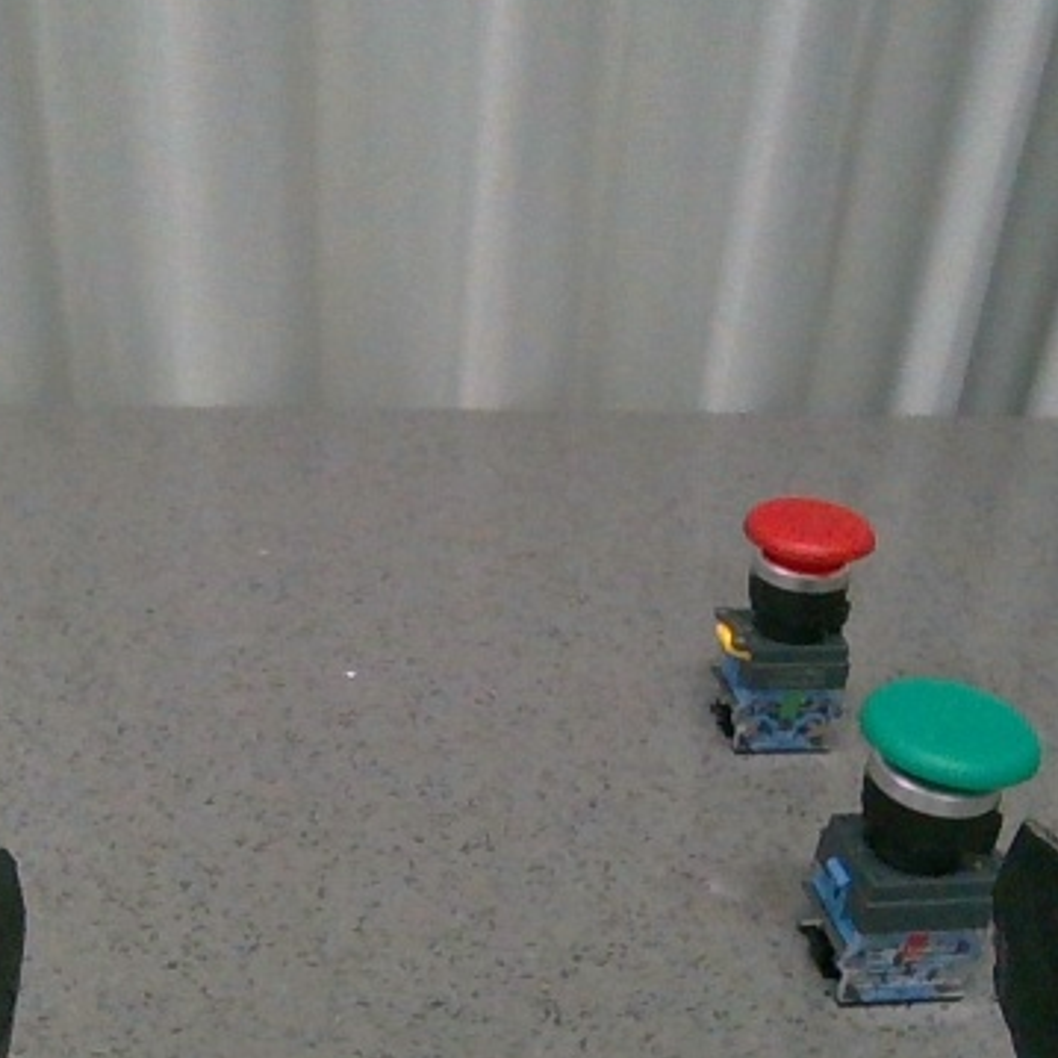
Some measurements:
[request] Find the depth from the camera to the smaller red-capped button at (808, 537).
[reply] Around 0.35 m.
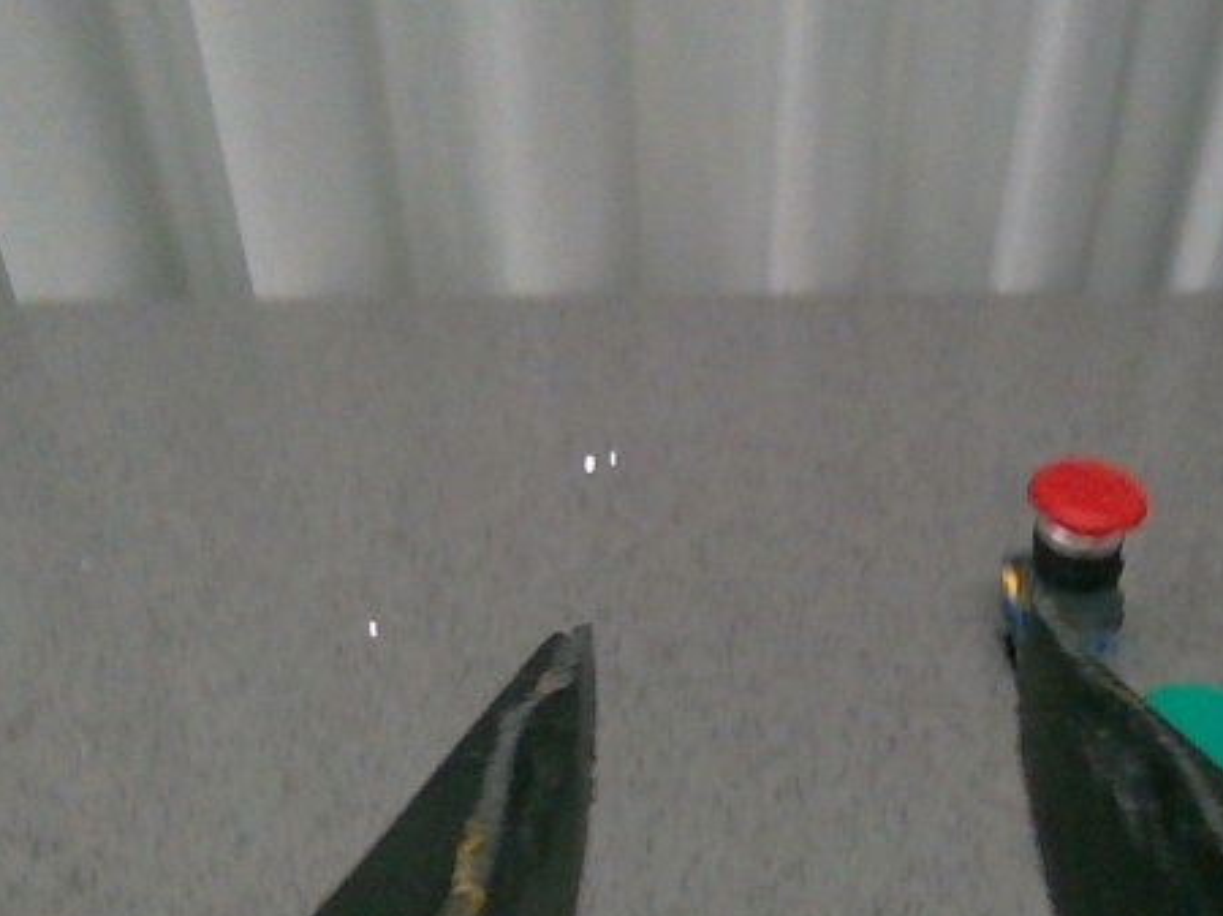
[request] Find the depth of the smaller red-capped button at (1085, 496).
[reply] Around 0.35 m.
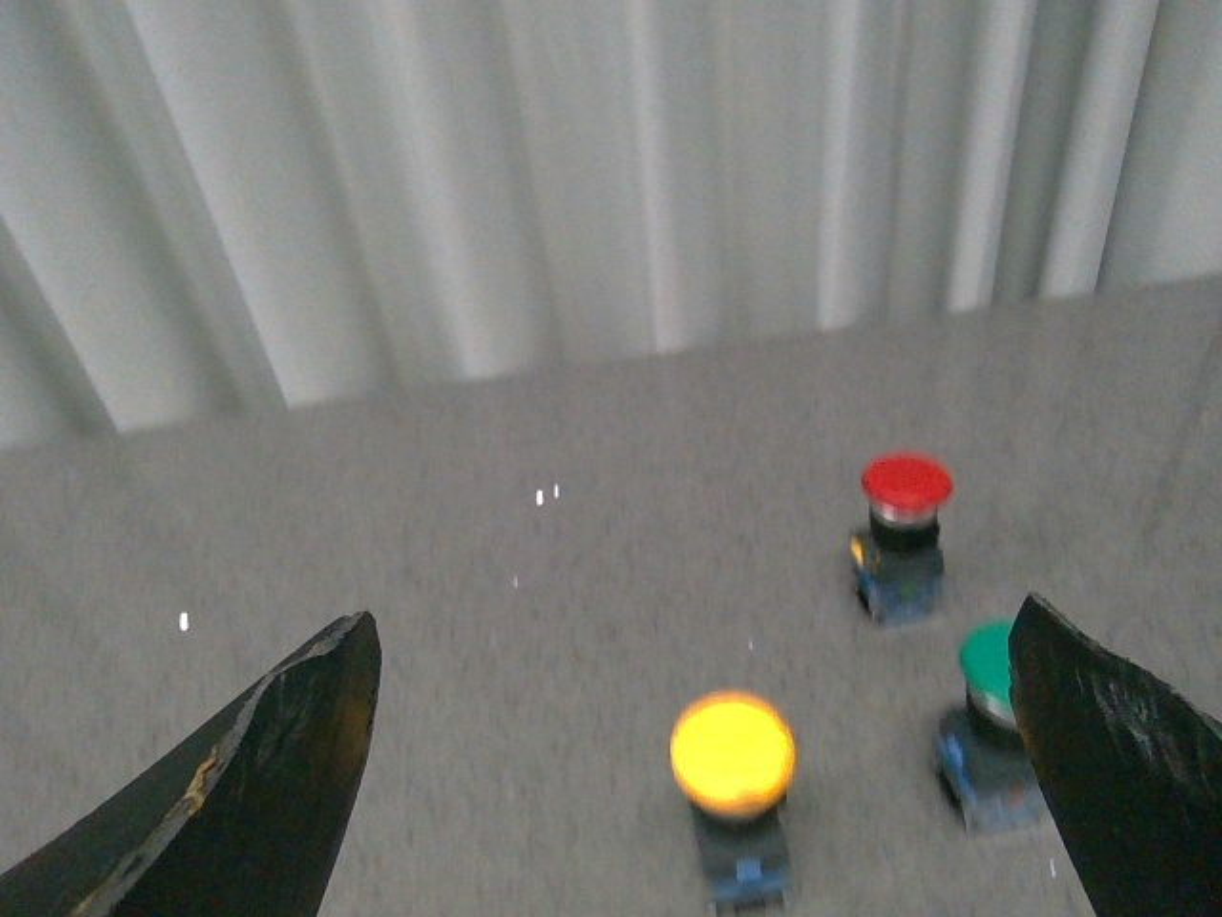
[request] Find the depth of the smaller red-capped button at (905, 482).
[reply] Around 0.33 m.
